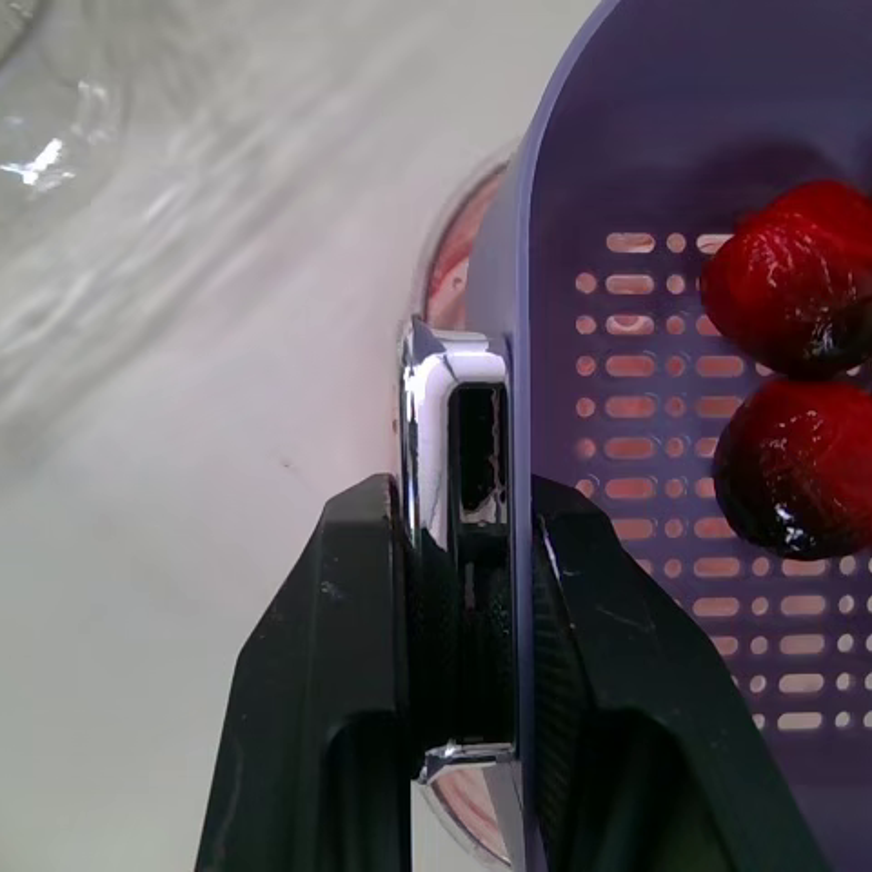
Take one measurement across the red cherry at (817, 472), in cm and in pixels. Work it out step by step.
Physical span ≈ 2.9 cm
Opposite edges: (812, 559), (823, 383)
Span in pixels = √((823 - 812)² + (559 - 383)²) = 176 px
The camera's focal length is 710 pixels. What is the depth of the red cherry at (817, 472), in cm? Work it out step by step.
Depth = focal length × physical span / span in pixels = 710 × 2.9 / 176 = 11.7 cm
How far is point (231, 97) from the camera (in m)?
0.20
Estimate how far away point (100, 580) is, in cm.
19.7
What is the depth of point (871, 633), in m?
0.14
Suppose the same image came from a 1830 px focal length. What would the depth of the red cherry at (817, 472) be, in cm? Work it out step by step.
Depth = focal length × physical span / span in pixels = 1830 × 2.9 / 176 = 30.2 cm
